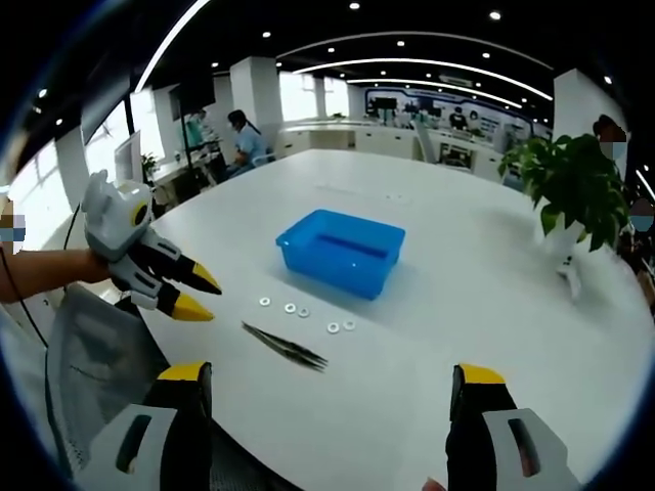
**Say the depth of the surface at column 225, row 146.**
I'd say 2468 millimetres.

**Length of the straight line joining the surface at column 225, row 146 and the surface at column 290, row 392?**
Around 3178 millimetres.

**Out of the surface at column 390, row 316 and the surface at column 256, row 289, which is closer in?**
That would be the surface at column 390, row 316.

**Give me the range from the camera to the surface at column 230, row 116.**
Close to 1622 millimetres.

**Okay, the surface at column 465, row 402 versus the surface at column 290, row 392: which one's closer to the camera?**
The surface at column 465, row 402, by the look of it.

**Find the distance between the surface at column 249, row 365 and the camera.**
That's 217 millimetres.

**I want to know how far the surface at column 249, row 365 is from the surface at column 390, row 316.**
I get 185 millimetres.

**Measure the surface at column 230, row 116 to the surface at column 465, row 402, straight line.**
Roughly 2382 millimetres.

